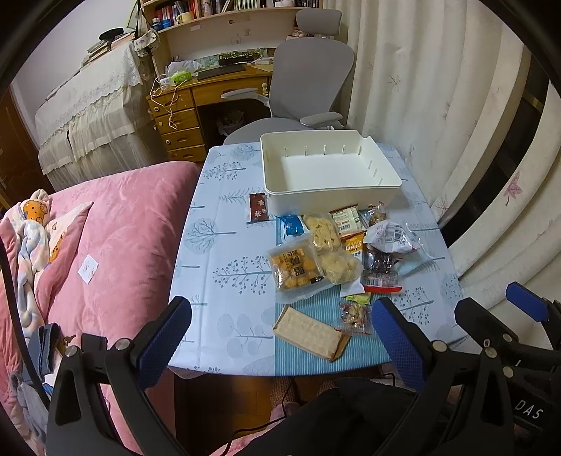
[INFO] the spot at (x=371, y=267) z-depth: 38.5 centimetres
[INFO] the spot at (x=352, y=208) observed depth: 47.0 centimetres
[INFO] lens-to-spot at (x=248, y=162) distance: 61.4 centimetres
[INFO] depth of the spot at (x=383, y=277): 37.8 centimetres
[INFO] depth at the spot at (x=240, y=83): 104.4 centimetres
